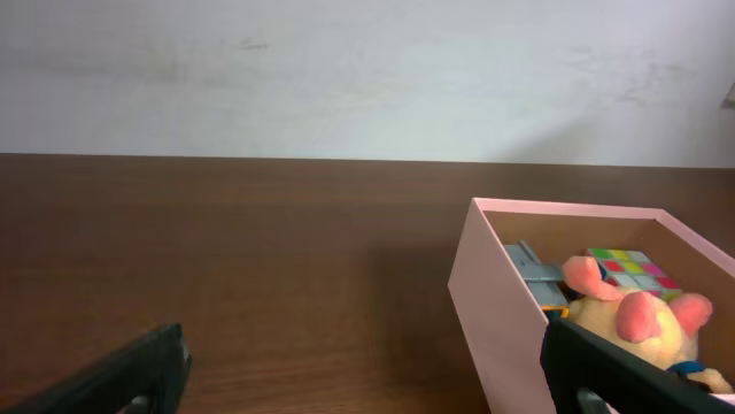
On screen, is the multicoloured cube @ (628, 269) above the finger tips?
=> Yes.
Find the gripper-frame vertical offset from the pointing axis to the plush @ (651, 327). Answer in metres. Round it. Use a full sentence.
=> The gripper's vertical error to the plush @ (651, 327), expressed in its own frame, is 0.09 m down.
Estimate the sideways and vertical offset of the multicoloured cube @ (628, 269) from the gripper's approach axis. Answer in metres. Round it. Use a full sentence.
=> In the end effector's frame, pointing the fingers straight at the multicoloured cube @ (628, 269) calls for a shift of 0.23 m right and 0.12 m down.
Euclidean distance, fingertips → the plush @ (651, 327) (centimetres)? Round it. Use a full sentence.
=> Measured from the fingertips, the plush @ (651, 327) is 22 cm away.
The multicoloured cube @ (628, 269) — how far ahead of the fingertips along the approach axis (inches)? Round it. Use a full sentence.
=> For the fingertips to be even with the multicoloured cube @ (628, 269), the arm must advance 8 in.
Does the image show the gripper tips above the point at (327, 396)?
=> Yes.
